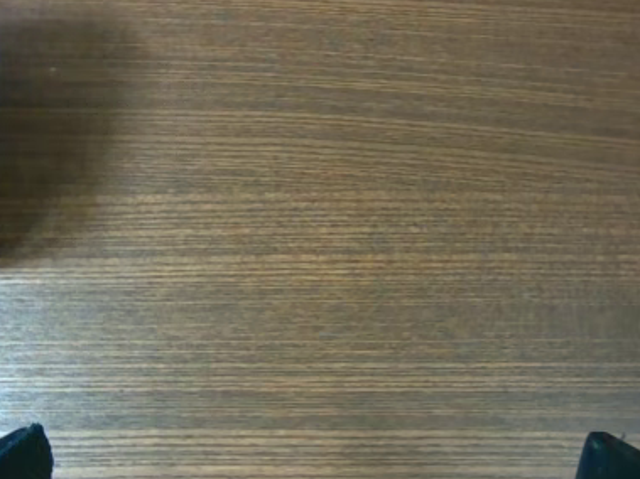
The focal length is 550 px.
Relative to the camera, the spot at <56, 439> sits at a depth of 19.2 centimeters.
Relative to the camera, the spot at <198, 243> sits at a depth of 22.1 centimeters.
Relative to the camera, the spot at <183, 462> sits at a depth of 19.2 centimeters.
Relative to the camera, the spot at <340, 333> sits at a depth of 21.2 centimeters.
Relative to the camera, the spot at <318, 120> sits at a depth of 24.4 centimeters.
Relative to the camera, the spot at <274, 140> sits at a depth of 23.9 centimeters.
